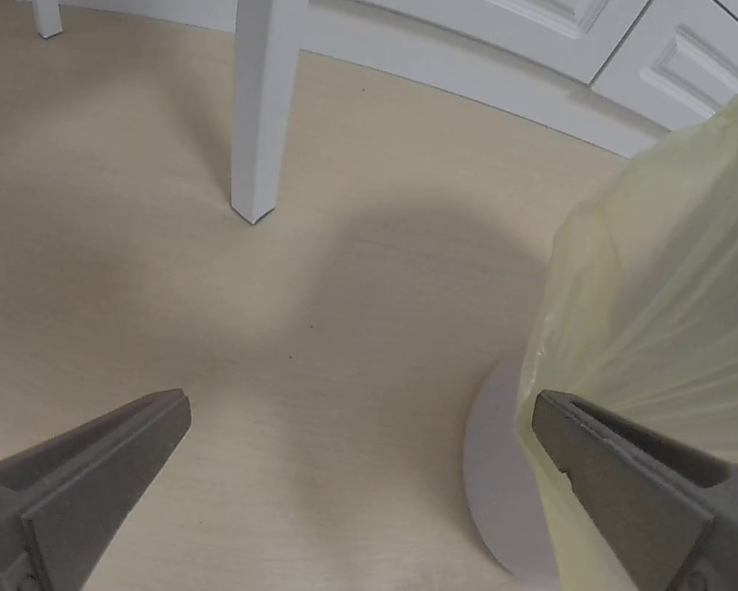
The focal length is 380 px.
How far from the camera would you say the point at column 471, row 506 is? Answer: 9.0 inches
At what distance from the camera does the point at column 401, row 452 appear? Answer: 9.4 inches
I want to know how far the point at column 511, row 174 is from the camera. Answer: 15.6 inches
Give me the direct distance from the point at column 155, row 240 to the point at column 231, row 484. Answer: 6.6 inches
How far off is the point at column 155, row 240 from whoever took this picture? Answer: 9.7 inches
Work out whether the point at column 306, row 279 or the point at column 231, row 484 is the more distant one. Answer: The point at column 306, row 279
